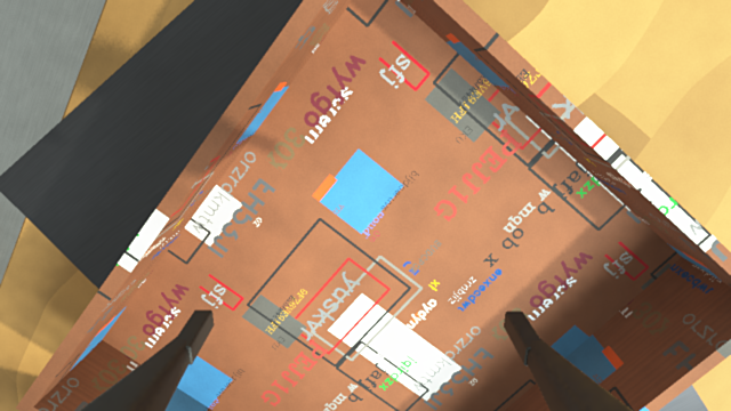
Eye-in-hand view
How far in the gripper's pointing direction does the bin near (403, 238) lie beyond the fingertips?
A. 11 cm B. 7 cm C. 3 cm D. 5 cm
A

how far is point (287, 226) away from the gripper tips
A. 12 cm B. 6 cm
A

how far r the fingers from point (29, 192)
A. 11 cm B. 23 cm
B

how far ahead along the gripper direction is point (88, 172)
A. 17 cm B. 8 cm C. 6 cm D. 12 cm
D

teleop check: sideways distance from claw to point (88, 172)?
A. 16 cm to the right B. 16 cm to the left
B

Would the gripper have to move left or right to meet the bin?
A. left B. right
B

